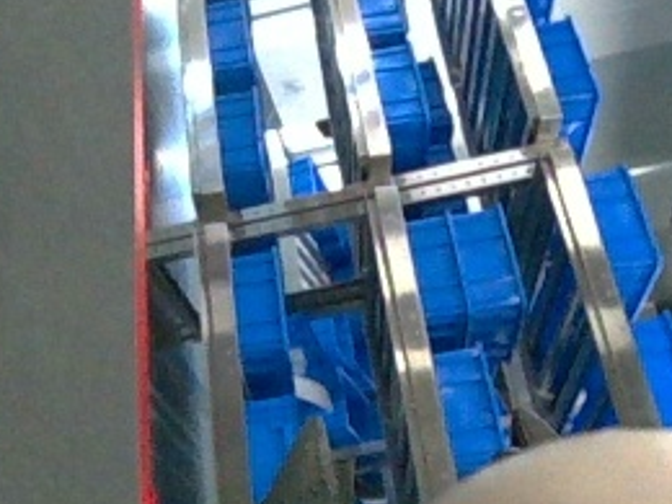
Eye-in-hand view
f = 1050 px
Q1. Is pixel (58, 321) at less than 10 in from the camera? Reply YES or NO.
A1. NO

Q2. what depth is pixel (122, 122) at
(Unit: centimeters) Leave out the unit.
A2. 79.4

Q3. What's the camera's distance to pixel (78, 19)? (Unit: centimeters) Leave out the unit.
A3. 73.6

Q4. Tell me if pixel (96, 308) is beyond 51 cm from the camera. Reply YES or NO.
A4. YES

